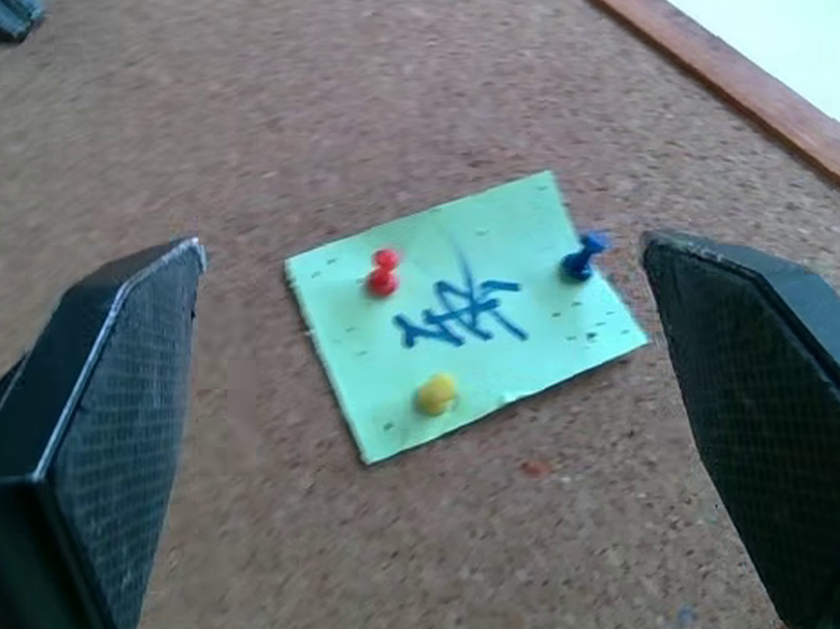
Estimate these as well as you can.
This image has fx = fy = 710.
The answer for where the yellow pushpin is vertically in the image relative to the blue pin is down.
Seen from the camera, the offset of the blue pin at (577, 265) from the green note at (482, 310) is 24mm right, 11mm up and 3mm forward.
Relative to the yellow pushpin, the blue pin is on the right in the image.
